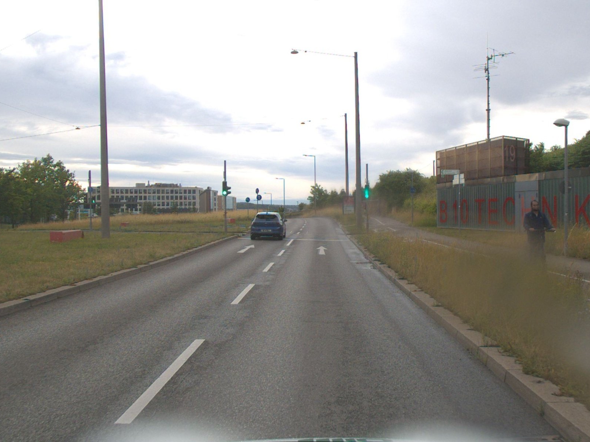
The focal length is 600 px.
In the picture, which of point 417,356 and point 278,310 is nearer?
point 417,356

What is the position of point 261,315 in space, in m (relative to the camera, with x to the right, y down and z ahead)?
(-0.50, 1.36, 9.03)

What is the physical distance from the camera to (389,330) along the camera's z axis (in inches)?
316

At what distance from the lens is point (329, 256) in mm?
21604

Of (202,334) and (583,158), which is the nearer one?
(202,334)

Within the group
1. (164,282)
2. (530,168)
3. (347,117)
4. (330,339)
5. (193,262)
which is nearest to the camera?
(330,339)

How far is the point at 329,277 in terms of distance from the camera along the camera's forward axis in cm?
1456

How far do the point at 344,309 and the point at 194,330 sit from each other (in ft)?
9.21

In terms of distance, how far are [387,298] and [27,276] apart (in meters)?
6.98

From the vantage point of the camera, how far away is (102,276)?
13199 millimetres

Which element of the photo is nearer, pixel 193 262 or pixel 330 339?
pixel 330 339

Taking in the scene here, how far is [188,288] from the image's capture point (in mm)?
12178

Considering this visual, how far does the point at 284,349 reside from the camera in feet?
22.8

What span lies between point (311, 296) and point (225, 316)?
2559 millimetres

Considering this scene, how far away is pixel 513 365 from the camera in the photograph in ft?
18.7

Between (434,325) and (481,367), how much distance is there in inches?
89.6

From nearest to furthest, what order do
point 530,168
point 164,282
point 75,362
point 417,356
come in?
point 75,362 < point 417,356 < point 164,282 < point 530,168

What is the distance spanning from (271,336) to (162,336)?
1352 mm

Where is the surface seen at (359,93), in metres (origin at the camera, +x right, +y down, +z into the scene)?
(4.47, -8.51, 41.28)

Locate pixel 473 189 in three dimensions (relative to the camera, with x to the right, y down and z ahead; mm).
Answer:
(11278, -1876, 37294)

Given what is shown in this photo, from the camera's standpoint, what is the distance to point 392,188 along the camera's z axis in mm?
69226

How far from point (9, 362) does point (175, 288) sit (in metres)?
6.08

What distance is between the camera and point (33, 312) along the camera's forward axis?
9162mm
